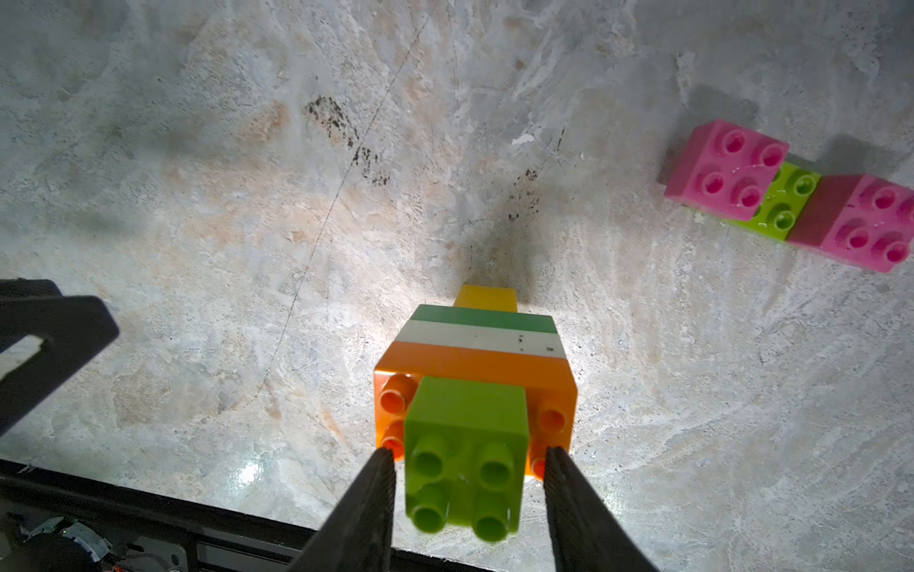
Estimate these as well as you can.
**Question:** Which is safer from a crop that removes the bottom part of the photo, the small lime brick seen at x=464, y=441 or the oblong lime brick seen at x=787, y=198?
**Answer:** the oblong lime brick

**Question:** Rebuilding this photo as paper cutout layers, should the oblong lime brick seen at x=787, y=198 be placed behind the small lime brick seen at x=464, y=441?
**Answer:** yes

**Question:** Scanning the image left to right, which of the small lime brick seen at x=464, y=441 or the oblong lime brick seen at x=787, y=198 would the arm reach last?
**Answer:** the oblong lime brick

**Question:** If a scanner bar swept this photo starting at its right side, which would it pass over sooner, the small lime brick seen at x=464, y=441 or the oblong lime brick seen at x=787, y=198?
**Answer:** the oblong lime brick

**Question:** Under the rule 'ignore the small lime brick seen at x=464, y=441 unless it is the nearer of it and the oblong lime brick seen at x=787, y=198 to the lens', is the small lime brick seen at x=464, y=441 ignored?
**Answer:** no

**Question:** In top-left-origin pixel coordinates, would checking whether the y of the small lime brick seen at x=464, y=441 exceeds the y of the oblong lime brick seen at x=787, y=198 return true?
**Answer:** yes

